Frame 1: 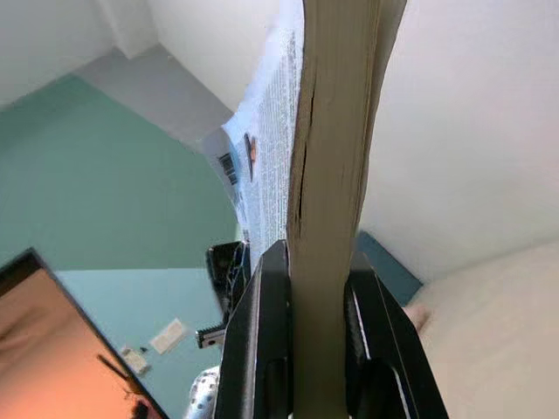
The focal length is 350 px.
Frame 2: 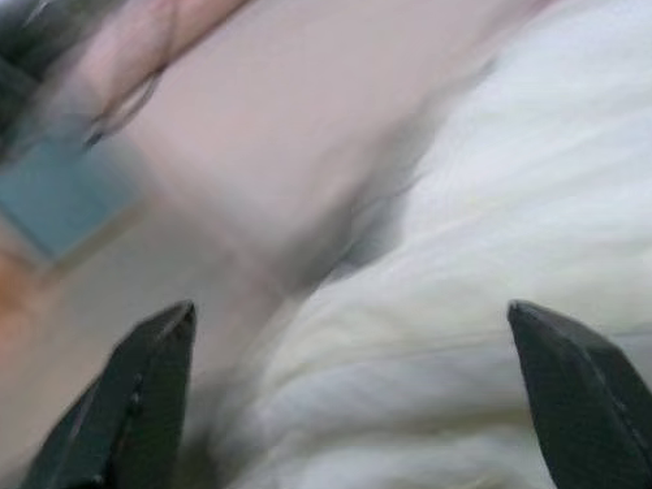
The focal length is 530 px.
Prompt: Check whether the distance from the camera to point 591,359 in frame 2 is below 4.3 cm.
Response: nope

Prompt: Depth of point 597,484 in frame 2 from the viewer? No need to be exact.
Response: I'd estimate 8 cm.

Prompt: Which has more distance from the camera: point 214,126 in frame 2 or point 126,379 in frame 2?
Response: That would be point 214,126 in frame 2.

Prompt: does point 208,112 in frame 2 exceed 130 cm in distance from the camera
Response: nope

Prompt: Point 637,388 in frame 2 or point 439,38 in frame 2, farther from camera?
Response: Point 439,38 in frame 2 lies farther out.

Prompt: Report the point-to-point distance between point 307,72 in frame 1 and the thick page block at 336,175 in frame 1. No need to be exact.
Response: 2 cm or so.

